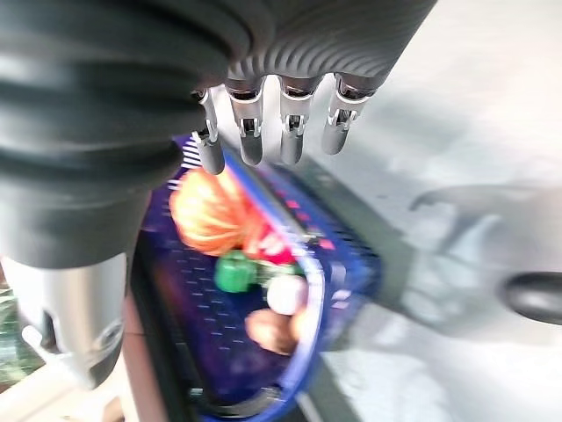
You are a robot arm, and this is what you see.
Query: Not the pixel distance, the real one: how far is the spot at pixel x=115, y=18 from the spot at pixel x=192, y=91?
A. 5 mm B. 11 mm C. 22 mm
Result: C
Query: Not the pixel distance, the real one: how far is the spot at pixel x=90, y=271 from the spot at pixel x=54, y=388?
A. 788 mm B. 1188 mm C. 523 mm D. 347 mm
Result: C
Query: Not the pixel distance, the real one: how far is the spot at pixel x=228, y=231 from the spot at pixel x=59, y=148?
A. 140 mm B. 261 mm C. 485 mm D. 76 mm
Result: C
